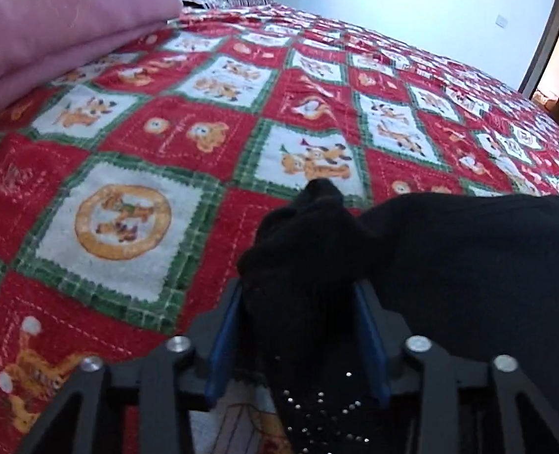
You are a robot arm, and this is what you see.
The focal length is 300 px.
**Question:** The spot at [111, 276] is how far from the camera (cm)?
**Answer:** Approximately 11.9 cm.

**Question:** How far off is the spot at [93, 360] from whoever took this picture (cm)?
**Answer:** Close to 6.5 cm.

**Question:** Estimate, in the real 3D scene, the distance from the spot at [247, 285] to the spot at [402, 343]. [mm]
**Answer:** About 59 mm, straight-line.

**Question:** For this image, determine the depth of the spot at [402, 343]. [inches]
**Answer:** Close to 2.9 in.

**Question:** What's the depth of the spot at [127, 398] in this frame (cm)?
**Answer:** I'd estimate 6.4 cm.

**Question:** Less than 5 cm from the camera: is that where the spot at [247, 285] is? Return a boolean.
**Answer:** false

